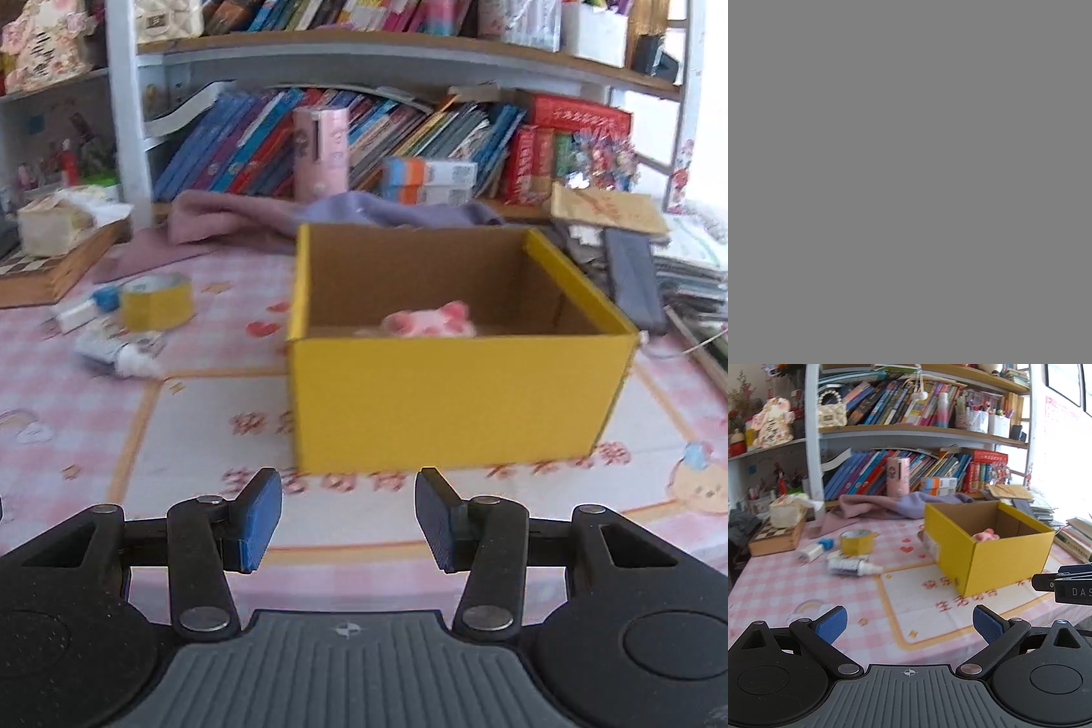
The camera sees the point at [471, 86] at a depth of 29.5 inches.
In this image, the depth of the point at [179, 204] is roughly 25.7 inches.
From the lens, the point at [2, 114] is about 28.1 inches away.
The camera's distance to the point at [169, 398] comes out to 16.0 inches.
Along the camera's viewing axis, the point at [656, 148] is 31.0 inches out.
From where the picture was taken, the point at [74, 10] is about 19.5 inches away.
